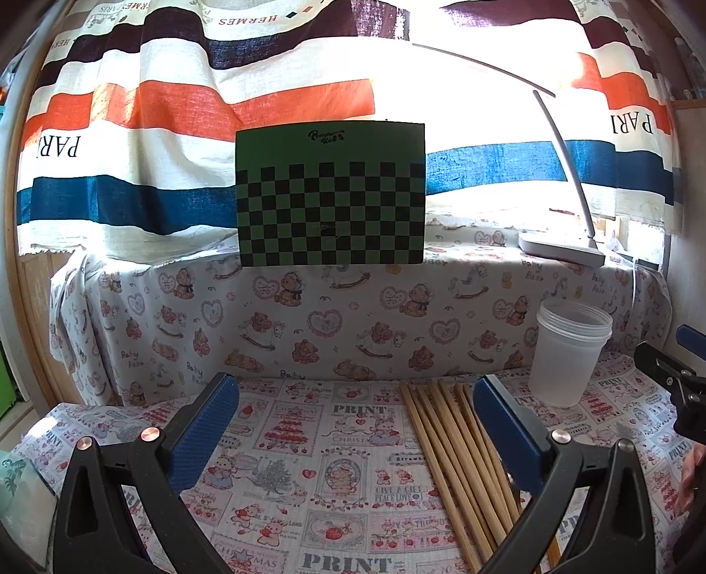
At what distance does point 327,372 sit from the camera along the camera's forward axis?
0.31 metres

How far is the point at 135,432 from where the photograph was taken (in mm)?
196

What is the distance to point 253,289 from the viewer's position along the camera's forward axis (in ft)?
0.92

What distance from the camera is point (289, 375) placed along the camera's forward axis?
1.021 feet

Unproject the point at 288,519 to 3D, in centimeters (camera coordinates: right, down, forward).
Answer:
(-4.5, 15.9, 13.8)

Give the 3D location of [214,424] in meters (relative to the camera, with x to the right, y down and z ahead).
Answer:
(-0.048, 0.047, 0.079)

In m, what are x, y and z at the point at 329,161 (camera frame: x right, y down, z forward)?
(-0.021, -0.109, 0.223)

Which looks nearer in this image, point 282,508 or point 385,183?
point 282,508

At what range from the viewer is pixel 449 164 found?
358mm

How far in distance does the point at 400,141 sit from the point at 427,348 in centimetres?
22.0

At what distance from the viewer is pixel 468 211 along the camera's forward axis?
37.3 centimetres

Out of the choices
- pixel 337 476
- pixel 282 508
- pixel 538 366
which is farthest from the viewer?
pixel 538 366

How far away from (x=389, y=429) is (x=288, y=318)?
15.5 centimetres

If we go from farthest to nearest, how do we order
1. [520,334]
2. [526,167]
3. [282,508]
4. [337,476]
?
1. [526,167]
2. [520,334]
3. [337,476]
4. [282,508]

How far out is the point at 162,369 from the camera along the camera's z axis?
12.42 inches

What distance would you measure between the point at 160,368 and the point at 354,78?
481 mm

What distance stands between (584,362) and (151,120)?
55.0cm

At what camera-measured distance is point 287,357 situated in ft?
0.99

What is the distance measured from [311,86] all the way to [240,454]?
396 millimetres

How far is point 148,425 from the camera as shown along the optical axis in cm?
21.7

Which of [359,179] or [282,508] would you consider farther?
[359,179]

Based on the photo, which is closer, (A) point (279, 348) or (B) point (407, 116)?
(A) point (279, 348)

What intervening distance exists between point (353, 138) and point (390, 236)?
9.4 cm
